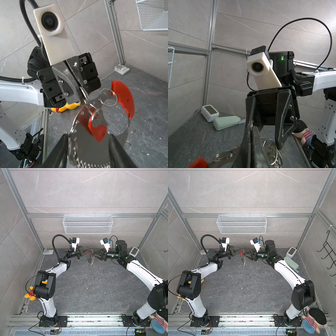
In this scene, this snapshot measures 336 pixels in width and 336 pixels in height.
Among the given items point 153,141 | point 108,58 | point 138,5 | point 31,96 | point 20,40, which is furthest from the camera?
point 108,58

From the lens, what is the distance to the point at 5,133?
1.192 ft

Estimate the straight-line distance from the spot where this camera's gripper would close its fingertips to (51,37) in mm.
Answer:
139

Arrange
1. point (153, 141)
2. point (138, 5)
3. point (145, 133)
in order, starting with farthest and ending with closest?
point (145, 133) > point (153, 141) > point (138, 5)

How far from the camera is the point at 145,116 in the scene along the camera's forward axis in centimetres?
39.1

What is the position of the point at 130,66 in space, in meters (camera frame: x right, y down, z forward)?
(0.342, -0.117, 0.668)

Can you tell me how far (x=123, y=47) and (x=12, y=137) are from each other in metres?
0.80

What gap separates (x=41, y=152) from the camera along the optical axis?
506 millimetres

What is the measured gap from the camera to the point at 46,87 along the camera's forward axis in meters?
0.16

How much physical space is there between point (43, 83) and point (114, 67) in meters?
0.73

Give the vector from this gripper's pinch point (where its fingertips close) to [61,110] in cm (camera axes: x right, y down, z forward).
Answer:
(-15.1, 11.3, 53.6)

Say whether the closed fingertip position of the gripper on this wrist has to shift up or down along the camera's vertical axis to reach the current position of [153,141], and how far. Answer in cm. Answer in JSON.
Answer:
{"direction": "down", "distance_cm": 14.1}

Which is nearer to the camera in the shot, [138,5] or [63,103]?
[63,103]

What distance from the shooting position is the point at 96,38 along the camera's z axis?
659 millimetres

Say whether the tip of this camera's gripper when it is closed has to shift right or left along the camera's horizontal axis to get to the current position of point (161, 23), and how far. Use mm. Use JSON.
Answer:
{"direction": "right", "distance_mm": 239}

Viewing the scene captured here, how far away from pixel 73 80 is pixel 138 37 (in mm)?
576

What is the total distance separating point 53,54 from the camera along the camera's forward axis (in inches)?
6.34

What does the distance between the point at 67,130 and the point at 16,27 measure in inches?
23.55

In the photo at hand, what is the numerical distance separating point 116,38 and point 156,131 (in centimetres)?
58.8

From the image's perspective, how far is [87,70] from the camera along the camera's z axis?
7.00 inches

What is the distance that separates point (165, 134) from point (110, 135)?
1.231 ft

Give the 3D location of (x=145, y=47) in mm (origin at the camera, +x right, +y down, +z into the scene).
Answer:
(341, -190, 503)

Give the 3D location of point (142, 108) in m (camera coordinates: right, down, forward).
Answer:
(0.272, 0.106, 0.420)

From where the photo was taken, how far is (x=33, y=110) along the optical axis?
30.28 inches

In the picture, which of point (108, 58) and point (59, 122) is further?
point (108, 58)

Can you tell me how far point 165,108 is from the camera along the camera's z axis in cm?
37.4

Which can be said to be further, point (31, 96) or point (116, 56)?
point (116, 56)
